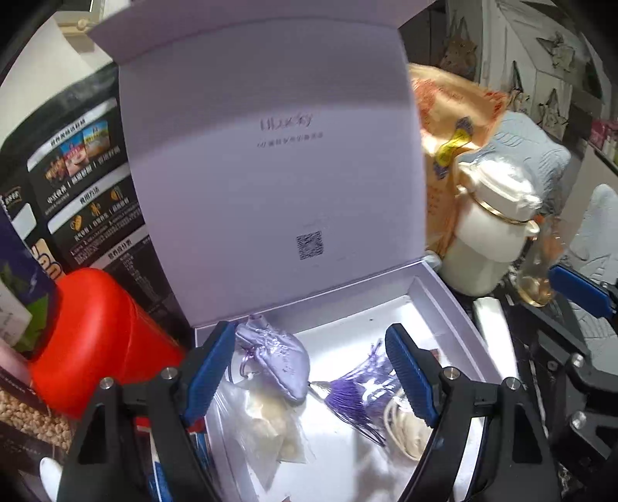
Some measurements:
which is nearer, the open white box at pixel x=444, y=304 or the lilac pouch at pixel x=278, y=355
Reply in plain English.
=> The lilac pouch, by the look of it.
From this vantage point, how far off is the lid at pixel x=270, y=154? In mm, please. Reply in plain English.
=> 140 millimetres or so.
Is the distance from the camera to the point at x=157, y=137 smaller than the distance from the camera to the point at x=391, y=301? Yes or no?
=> yes
